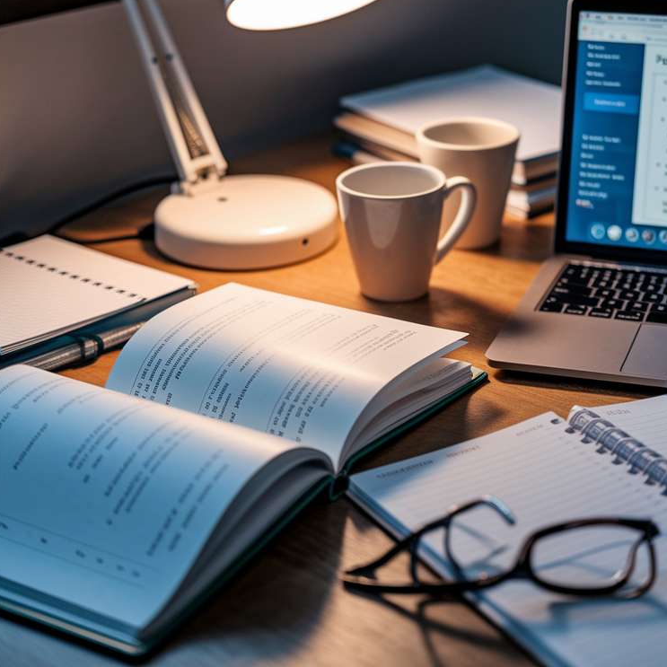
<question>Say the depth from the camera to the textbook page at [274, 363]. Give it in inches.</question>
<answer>around 28.7 in</answer>
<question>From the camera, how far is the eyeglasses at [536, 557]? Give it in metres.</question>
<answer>around 0.625 m</answer>
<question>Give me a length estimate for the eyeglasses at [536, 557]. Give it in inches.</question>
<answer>around 5.8 in</answer>
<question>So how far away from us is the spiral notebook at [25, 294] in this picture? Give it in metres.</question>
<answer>around 0.843 m</answer>
